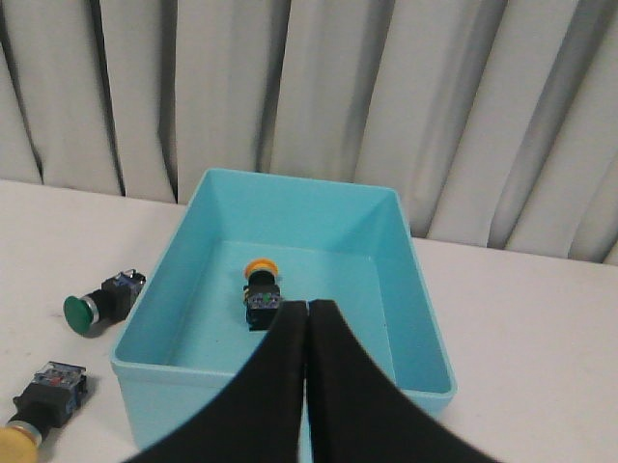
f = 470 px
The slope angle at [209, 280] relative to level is 1°.
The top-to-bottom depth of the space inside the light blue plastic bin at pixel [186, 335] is 4 in.
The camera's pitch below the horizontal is 32°.
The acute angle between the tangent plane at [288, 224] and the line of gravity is 1°.
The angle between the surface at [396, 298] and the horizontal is 87°.
